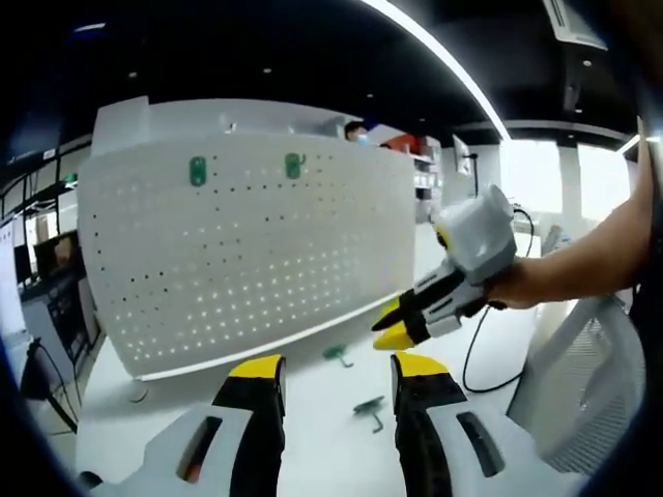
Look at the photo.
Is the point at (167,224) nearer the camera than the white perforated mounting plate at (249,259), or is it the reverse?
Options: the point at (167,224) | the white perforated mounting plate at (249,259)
the point at (167,224)
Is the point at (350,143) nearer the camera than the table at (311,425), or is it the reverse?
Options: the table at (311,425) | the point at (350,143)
the table at (311,425)
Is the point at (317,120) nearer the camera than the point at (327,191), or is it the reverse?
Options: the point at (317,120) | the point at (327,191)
the point at (327,191)
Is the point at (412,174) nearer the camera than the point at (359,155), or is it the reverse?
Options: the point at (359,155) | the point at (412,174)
the point at (359,155)
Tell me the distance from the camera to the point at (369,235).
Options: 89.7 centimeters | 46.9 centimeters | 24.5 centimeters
46.9 centimeters
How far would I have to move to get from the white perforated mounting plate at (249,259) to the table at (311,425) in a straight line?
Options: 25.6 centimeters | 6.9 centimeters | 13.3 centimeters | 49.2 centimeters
25.6 centimeters
